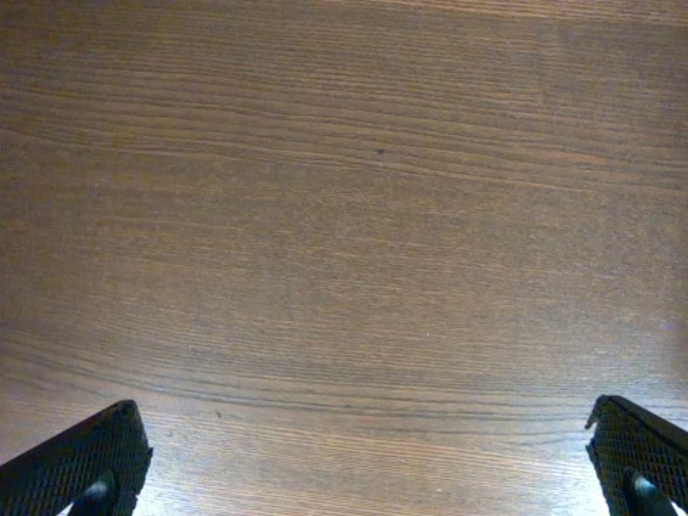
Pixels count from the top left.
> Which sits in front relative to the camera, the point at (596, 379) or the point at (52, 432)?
The point at (596, 379).
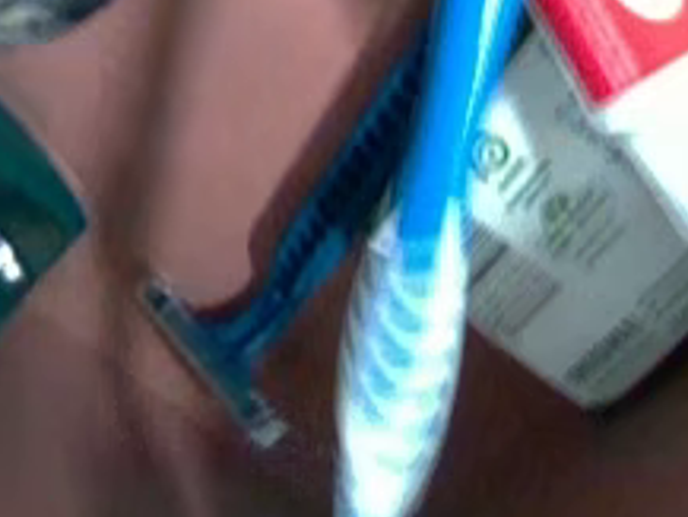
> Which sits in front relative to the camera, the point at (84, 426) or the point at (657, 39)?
The point at (657, 39).
